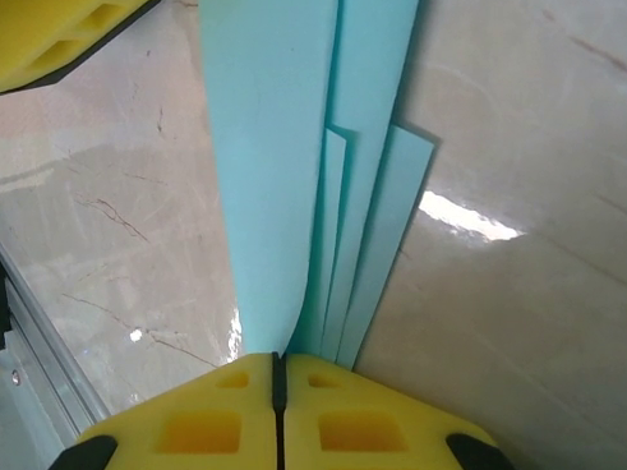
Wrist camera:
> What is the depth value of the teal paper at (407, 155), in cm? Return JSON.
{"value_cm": 6.6}
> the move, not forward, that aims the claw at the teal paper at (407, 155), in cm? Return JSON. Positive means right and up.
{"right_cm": 1.6, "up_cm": 4.8}
